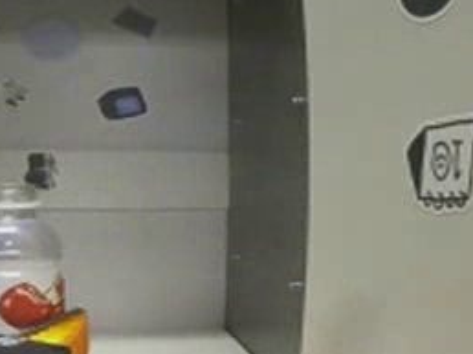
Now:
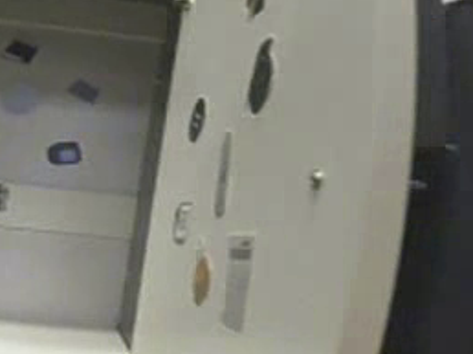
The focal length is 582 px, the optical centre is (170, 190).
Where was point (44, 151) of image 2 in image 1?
[95, 103]
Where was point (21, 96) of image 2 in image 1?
[52, 36]
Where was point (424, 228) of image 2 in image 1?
out of view
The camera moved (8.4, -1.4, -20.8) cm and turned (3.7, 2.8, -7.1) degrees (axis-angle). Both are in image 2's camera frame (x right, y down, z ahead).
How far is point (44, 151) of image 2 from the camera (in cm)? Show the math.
Same point in image 1: (95, 103)
Lens distortion: too large to triangulate
Estimated depth ≈ 85.4 cm
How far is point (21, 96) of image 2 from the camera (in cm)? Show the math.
Same point in image 1: (52, 36)
Lens distortion: too large to triangulate
Estimated depth ≈ 84.6 cm
